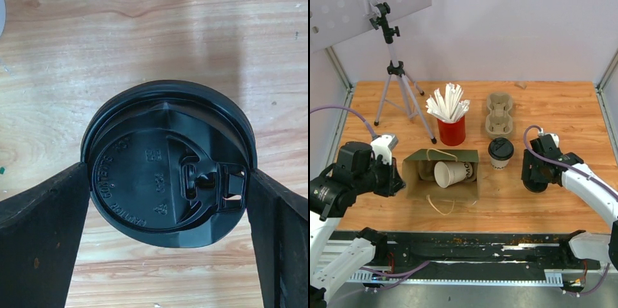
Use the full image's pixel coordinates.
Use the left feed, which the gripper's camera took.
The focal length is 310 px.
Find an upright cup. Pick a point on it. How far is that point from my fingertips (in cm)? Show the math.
Where the fingertips would meet: at (167, 171), depth: about 14.9 cm
Upright cup: at (158, 135), depth: about 13.3 cm
Ahead = object depth - fingertip depth = 13.3 - 14.9 = -1.6 cm
Right of the fingertips: about -0.3 cm
Down from the fingertips: about -1.7 cm
Straight-line distance = sqrt(ahead^2 + right^2 + down^2) = sqrt((-1.6)^2 + (-0.3)^2 + (-1.7)^2) = 2.4 cm
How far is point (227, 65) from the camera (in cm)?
19.3
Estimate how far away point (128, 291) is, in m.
0.26
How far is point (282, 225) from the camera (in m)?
0.10
